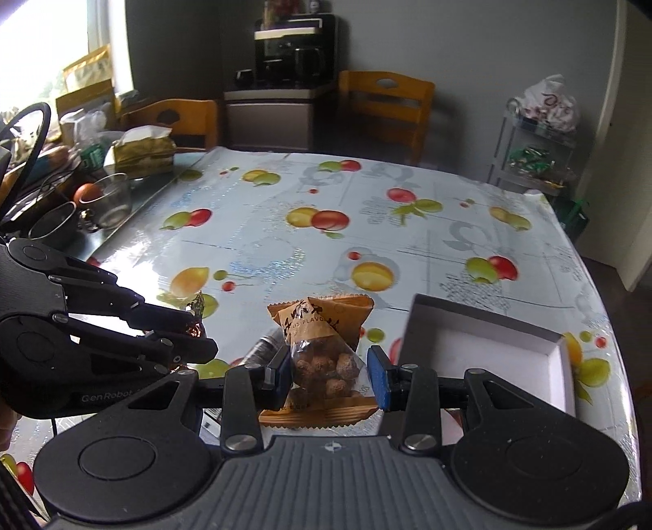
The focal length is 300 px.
At what distance from the camera does point (88, 381) appear?
Options: 83 mm | 49 mm | 17 mm | 29 mm
83 mm
Is point (271, 422) out past 70 mm from the camera?
Options: Yes | No
Yes
How far away does the nut packet at (324, 347) sit from the point where this was shot?
Options: 491 mm | 259 mm | 136 mm
136 mm
200 mm — is point (216, 245) closer than that to the camera?
Options: Yes | No
No
Point (557, 155) vs point (153, 510), which is nearer the lens?
Options: point (153, 510) | point (557, 155)
point (153, 510)
Not the pixel distance, the real one: how far is the nut packet at (324, 347) from point (300, 80)?
Options: 580 mm | 891 mm | 1370 mm | 2104 mm
1370 mm
Give the 3D distance separating point (271, 422) and point (104, 363).
Options: 198 mm | 80 mm | 50 mm | 126 mm
80 mm
